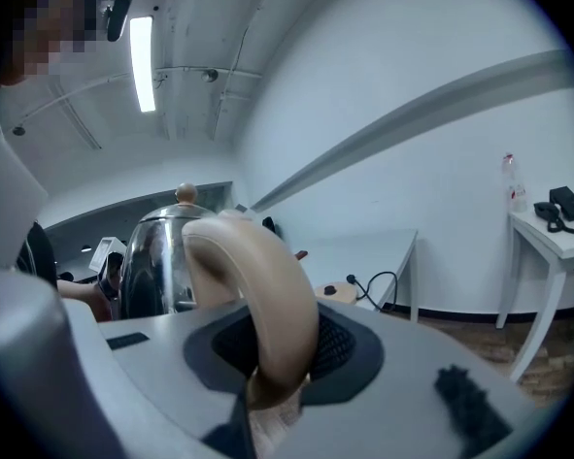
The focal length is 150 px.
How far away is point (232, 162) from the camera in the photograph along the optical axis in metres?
2.647

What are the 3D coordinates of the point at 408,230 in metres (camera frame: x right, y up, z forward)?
(0.797, -0.016, 0.805)

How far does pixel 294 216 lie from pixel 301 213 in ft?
0.524

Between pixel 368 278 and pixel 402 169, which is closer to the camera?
pixel 368 278

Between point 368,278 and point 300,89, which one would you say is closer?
point 368,278

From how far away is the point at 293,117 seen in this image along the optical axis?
3.915 feet

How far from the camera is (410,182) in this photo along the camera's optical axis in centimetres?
74.1

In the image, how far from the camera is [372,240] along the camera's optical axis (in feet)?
2.919

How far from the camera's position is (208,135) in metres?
2.402

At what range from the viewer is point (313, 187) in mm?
1477

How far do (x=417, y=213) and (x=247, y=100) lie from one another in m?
2.520

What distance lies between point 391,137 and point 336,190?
623 millimetres

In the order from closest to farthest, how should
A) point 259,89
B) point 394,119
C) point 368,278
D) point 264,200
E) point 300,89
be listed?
point 368,278 → point 394,119 → point 300,89 → point 259,89 → point 264,200

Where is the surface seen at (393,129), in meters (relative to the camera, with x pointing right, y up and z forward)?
(0.690, 0.633, 0.697)

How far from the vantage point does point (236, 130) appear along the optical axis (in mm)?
2333

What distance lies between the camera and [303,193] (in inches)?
64.07

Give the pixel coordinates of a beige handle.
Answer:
[268, 295]

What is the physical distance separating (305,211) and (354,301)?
1397 mm
